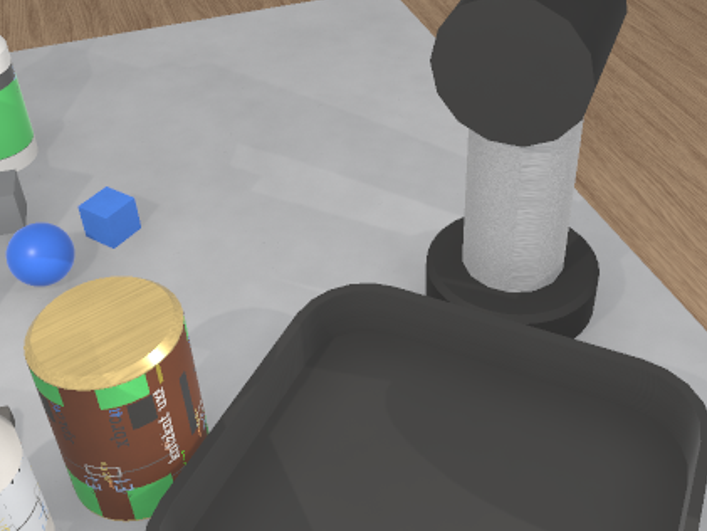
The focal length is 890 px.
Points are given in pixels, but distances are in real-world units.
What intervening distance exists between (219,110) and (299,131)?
0.272ft

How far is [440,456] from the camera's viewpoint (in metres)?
0.50

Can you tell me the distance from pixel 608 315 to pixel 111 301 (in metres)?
0.31

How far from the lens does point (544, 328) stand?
534 mm

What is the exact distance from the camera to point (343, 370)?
54.6cm

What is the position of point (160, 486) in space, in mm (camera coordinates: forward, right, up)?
(464, -97, -111)

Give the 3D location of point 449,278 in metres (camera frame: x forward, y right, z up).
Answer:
(0.557, 0.060, -0.008)

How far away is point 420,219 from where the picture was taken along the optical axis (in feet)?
2.16

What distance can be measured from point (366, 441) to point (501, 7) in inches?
9.76

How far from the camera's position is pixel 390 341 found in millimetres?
562

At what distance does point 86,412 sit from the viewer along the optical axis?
419 mm

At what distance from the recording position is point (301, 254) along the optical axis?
24.92 inches

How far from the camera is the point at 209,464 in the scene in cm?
46.7

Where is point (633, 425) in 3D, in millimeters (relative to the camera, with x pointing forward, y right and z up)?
(506, 159, -91)

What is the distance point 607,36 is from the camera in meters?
0.44
